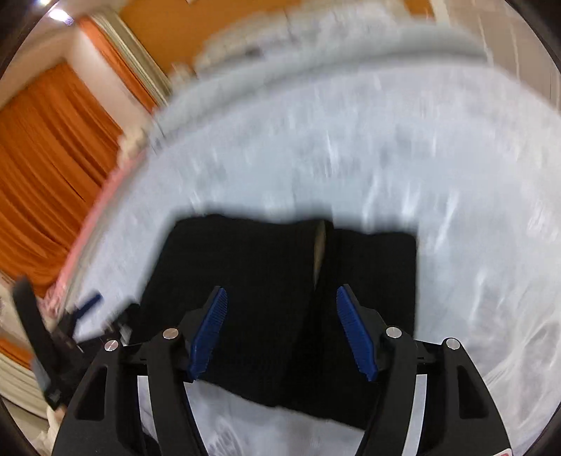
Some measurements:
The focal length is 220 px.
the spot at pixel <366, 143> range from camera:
0.309 meters
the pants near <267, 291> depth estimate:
0.194 meters
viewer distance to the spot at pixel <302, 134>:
0.406 meters
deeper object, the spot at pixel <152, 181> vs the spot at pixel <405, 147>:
the spot at pixel <152, 181>
